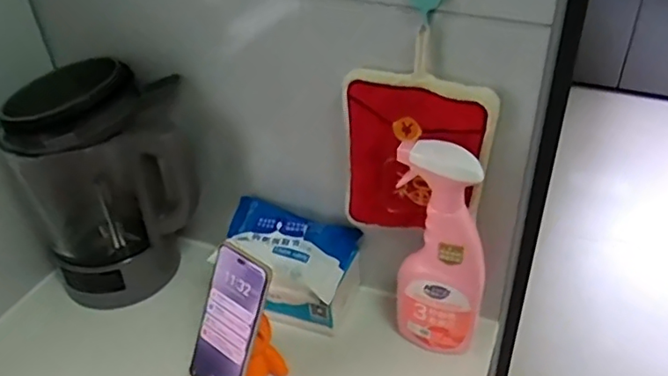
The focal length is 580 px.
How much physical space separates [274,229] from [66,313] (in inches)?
12.20

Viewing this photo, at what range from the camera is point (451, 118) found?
1.791 feet

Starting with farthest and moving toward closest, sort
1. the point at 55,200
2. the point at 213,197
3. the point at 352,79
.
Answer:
the point at 213,197
the point at 55,200
the point at 352,79

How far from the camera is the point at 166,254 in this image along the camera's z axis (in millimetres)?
813

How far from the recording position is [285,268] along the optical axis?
67.7cm

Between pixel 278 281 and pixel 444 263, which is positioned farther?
pixel 278 281

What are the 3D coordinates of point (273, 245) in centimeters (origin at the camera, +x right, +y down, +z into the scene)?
(-6.9, 6.7, 69.4)

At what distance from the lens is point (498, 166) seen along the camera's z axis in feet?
1.956

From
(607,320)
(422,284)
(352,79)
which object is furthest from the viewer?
(607,320)

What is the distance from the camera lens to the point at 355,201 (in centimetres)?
65.9

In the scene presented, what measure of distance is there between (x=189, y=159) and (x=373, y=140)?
23.0 centimetres

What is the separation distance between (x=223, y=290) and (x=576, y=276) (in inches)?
59.25

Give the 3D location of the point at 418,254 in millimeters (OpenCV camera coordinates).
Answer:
(92, 71, 621)

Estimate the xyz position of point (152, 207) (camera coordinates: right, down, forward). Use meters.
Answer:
(-0.216, 0.023, 0.730)

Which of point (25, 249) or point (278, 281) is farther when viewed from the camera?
point (25, 249)

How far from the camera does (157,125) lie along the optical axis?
0.667 metres

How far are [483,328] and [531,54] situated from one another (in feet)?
1.179

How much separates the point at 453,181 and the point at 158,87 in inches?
14.41

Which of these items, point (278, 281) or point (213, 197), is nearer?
point (278, 281)

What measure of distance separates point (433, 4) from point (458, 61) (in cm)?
6.0

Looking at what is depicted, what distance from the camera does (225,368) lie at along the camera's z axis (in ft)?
2.063

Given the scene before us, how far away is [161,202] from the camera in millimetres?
730

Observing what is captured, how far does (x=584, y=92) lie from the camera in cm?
257.0
